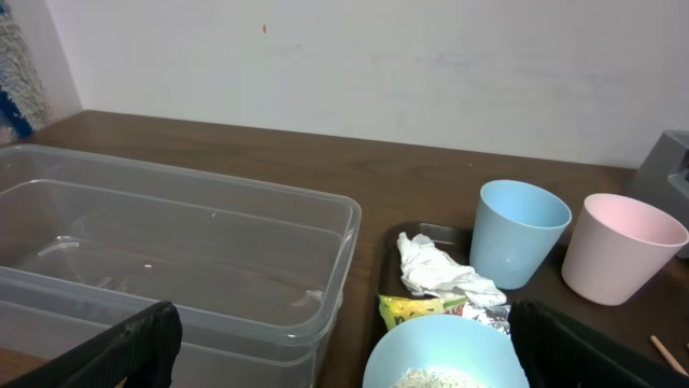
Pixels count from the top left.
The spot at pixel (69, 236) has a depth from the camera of 34.5 centimeters.
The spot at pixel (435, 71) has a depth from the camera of 54.5 centimeters.
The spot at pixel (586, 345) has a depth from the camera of 6.8 centimeters.
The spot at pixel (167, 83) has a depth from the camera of 60.4 centimeters.
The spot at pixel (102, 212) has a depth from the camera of 32.1 centimeters.
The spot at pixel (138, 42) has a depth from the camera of 57.3 centimeters.
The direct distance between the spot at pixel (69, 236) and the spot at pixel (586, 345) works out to 42.7 centimeters.
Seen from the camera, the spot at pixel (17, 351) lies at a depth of 24.5 centimeters.
